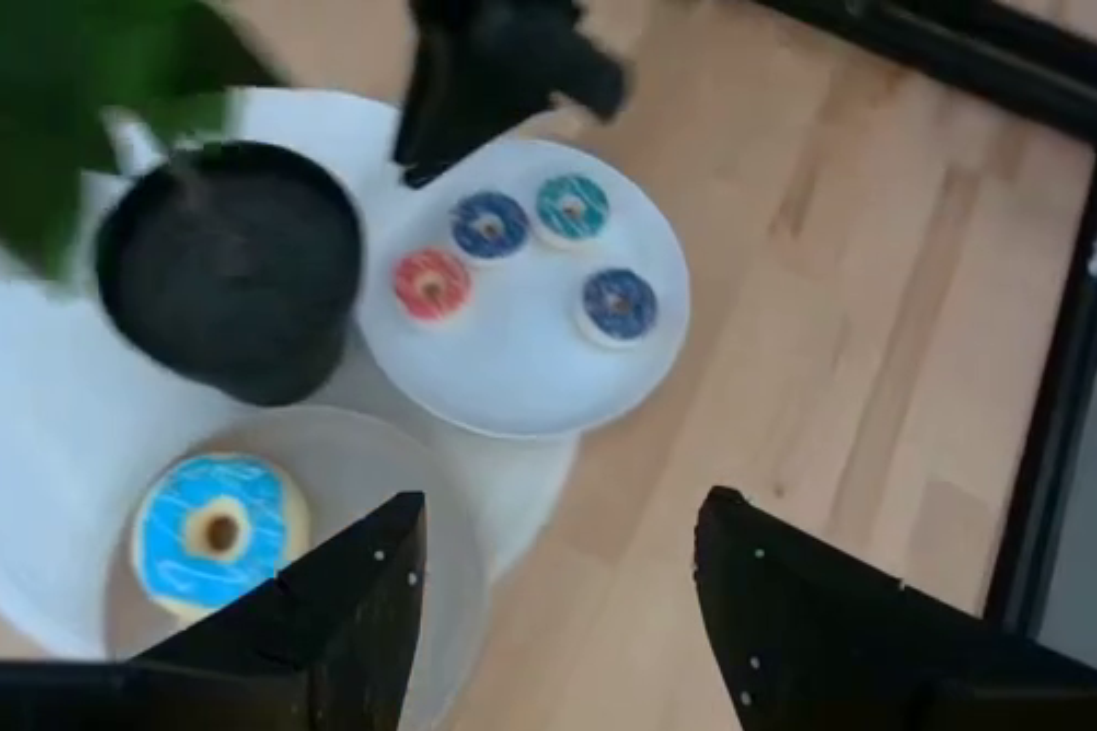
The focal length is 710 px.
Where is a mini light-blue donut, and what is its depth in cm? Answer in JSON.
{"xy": [195, 581], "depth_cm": 33.4}
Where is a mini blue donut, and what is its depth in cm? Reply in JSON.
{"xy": [489, 215], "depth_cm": 42.8}
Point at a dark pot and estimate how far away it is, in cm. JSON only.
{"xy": [231, 252], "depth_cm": 33.1}
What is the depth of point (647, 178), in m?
0.47
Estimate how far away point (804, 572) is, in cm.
7.7
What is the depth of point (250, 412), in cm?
39.5
